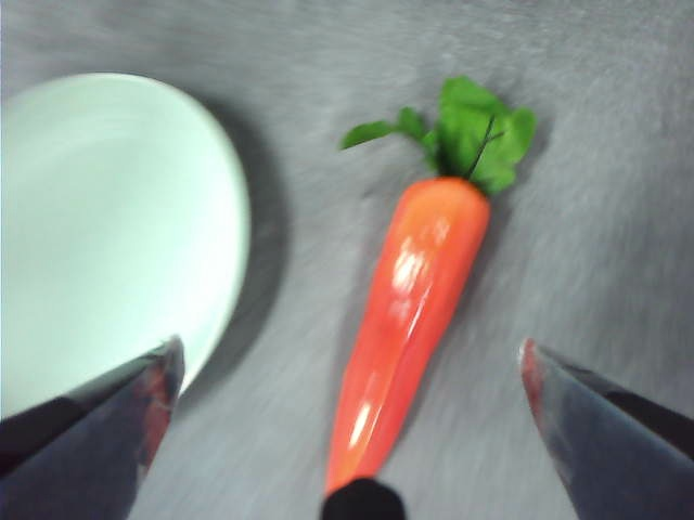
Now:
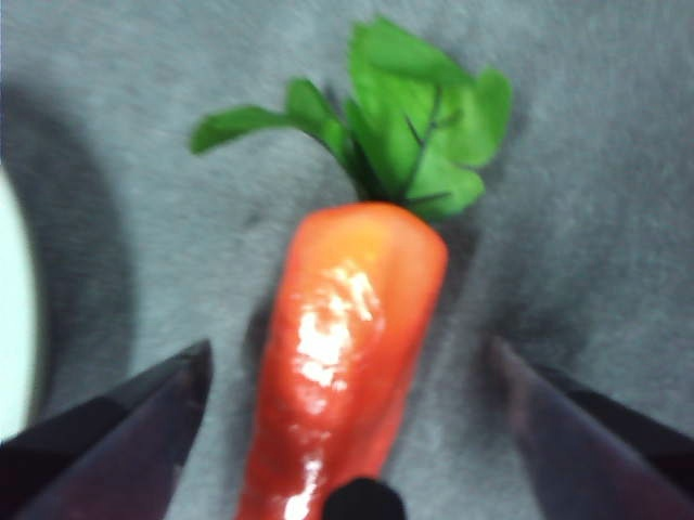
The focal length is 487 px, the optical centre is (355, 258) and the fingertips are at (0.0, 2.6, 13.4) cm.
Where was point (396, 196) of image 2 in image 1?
[463, 176]
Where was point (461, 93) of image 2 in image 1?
[504, 120]
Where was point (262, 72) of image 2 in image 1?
[382, 102]
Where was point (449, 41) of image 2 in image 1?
[503, 88]
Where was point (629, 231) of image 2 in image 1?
[609, 215]
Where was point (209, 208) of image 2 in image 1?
[340, 184]
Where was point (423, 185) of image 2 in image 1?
[479, 173]
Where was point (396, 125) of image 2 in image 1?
[465, 136]
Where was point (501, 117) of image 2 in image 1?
[528, 136]
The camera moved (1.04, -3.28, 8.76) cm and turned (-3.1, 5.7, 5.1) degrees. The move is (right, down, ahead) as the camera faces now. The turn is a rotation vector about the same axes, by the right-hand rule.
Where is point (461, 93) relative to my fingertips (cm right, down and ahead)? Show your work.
In image 1: (504, 120)
Lens distortion: small, but the point shifts too little to triangulate reliably
Depth ≈ 11.6 cm
Right of the camera = (x − centre x) × depth / focal length = (461 − 355) × 11.6 / 487 = 2.5 cm
Down from the camera = (y − centre y) × depth / focal length = (93 − 258) × 11.6 / 487 = -3.9 cm
From the fingertips = (right, down, depth) − fingertips = (2.5, -3.9, 11.6) − (0.0, 2.6, 13.4) = (2.5, -6.5, -1.8) cm
Between the fingers? no
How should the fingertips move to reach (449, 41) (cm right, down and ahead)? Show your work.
In image 1: (503, 88)
Lens distortion: small, but the point shifts too little to triangulate reliably
Depth ≈ 15.3 cm
Right of the camera = (x − centre x) × depth / focal length = (449 − 355) × 15.3 / 487 = 3.0 cm
Down from the camera = (y − centre y) × depth / focal length = (41 − 258) × 15.3 / 487 = -6.8 cm
From the fingertips = (right, down, depth) − fingertips = (3.0, -6.8, 15.3) − (0.0, 2.6, 13.4) = (3.0, -9.4, 1.9) cm
Between the fingers? no
